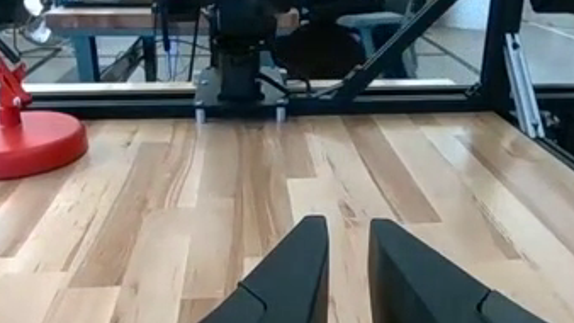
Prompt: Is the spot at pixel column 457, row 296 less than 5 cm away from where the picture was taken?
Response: no

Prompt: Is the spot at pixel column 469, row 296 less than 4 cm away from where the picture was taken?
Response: no

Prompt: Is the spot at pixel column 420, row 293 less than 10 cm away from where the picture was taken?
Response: yes

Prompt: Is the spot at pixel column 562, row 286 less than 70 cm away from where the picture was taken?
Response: yes

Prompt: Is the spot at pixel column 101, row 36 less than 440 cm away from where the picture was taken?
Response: yes

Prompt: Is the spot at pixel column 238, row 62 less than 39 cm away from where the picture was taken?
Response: no

